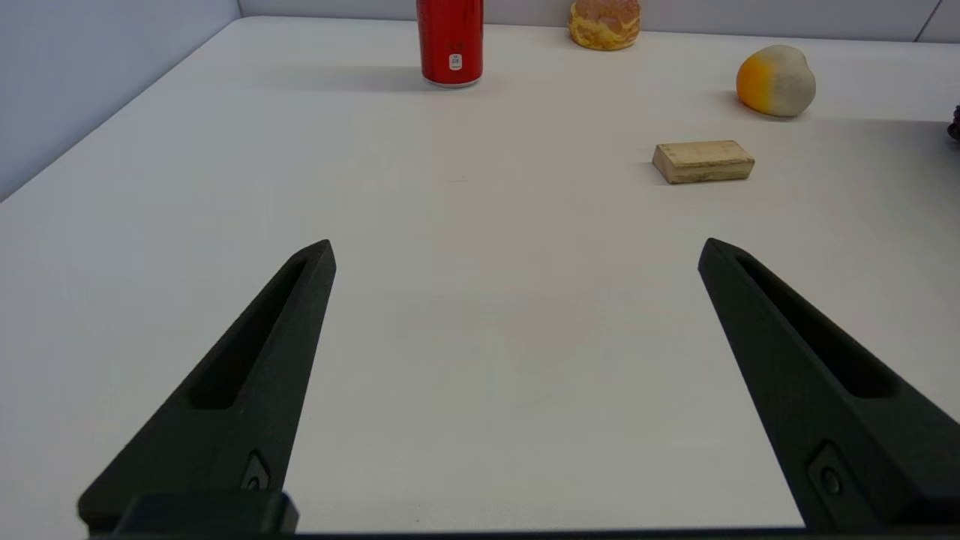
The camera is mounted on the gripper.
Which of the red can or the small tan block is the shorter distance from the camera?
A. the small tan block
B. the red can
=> A
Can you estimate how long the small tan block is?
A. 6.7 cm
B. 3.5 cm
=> A
